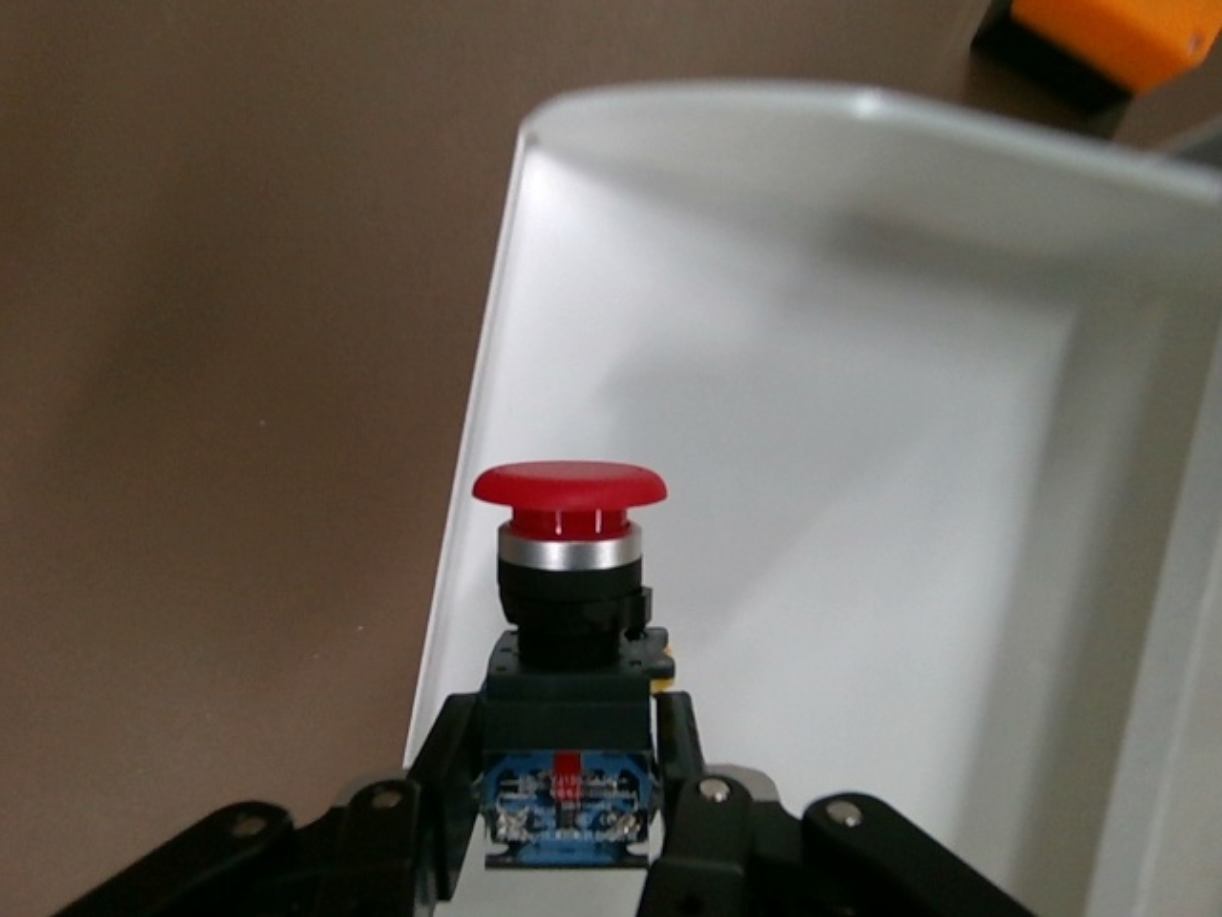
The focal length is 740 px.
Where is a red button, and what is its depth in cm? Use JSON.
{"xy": [566, 501], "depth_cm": 13.6}
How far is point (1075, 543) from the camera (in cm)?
22.8
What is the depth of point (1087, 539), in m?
0.23
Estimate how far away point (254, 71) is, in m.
0.34
